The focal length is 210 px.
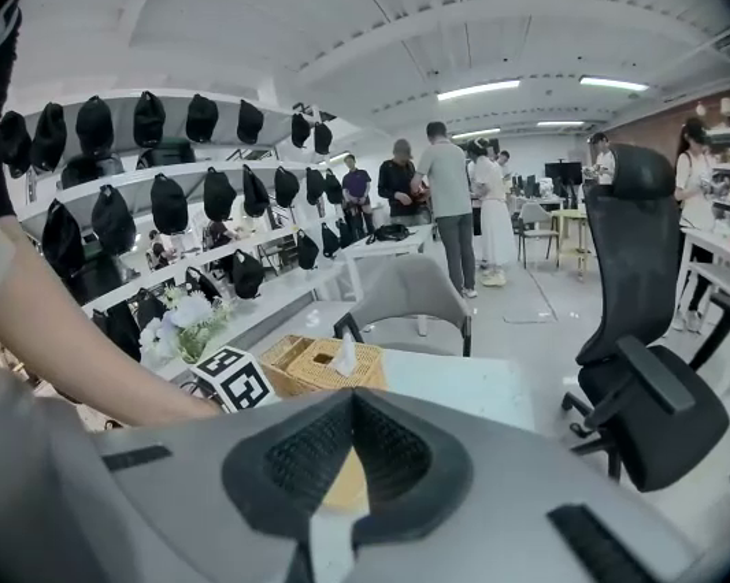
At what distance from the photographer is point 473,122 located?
3.978m

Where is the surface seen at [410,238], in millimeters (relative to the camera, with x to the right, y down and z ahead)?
(331, -384, 1468)

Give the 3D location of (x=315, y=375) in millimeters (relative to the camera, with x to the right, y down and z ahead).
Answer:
(-95, 164, 380)

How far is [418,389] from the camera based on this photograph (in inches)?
16.12

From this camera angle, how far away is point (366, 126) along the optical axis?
356.7 centimetres

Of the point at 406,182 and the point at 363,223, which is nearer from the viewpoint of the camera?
the point at 406,182

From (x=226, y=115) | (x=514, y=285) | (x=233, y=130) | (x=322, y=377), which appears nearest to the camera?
(x=322, y=377)

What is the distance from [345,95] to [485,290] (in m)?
3.514

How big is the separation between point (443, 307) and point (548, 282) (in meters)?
2.030

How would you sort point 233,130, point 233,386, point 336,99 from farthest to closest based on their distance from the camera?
point 336,99
point 233,130
point 233,386

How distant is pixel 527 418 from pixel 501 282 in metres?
2.246

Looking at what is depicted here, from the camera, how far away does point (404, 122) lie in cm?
394.1

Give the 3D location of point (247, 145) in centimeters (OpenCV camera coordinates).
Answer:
(-103.5, -129.7, 143.9)

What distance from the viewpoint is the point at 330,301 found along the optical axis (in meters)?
2.260

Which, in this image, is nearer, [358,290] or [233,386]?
[233,386]

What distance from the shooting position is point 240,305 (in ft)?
3.975

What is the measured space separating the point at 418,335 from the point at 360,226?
2.725 meters

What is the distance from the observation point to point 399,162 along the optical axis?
1.987m

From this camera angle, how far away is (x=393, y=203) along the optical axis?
2.238 metres

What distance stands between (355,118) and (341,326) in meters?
4.185

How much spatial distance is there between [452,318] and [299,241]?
1020 mm

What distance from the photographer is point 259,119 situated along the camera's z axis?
86.4cm
